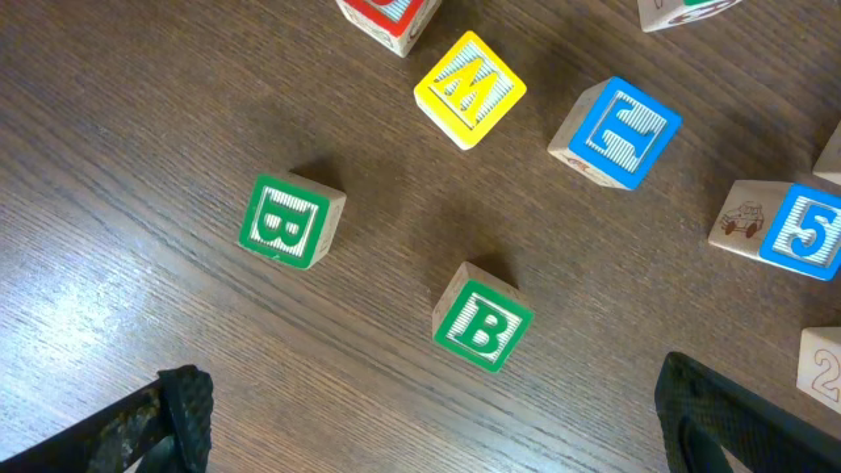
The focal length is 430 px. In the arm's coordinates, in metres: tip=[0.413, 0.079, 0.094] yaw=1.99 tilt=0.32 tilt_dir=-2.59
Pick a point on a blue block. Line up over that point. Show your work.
Blue block: at (802, 245)
Where the gripper would land: (428, 280)
Offset right in the picture ≈ 0.139 m
Offset up in the picture ≈ 0.024 m
Picture right, in the arm's axes = (cos(yaw), sin(yaw)) = (cos(1.99), sin(1.99)) = (-0.407, 0.913)
Picture up, in the arm's axes = (-sin(yaw), cos(yaw)) = (-0.913, -0.407)
Move = offset right * picture right + offset up * picture up = 0.139 * (-0.407, 0.913) + 0.024 * (-0.913, -0.407) = (-0.078, 0.117) m
Goal = tip + move = (0.413, 0.079) + (-0.078, 0.117) = (0.335, 0.196) m
Distance to move = sqrt((-0.078)^2 + 0.117^2) = 0.141 m
Lined up before moving (within 0.02 m)? 0.141 >= 0.02, so no
